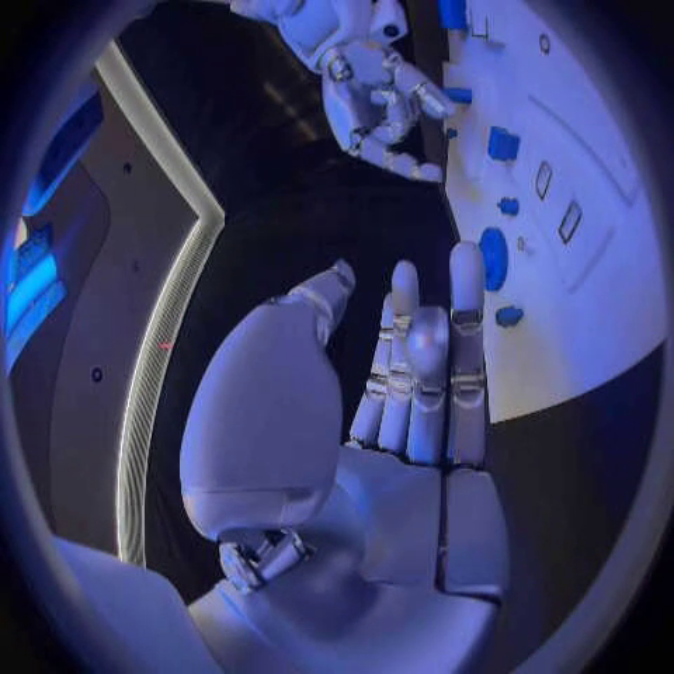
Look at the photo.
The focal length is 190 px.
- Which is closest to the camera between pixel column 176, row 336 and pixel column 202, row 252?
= pixel column 176, row 336
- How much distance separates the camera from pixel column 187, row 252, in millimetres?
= 948
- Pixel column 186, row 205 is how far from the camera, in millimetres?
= 882
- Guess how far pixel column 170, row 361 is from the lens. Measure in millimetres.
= 830
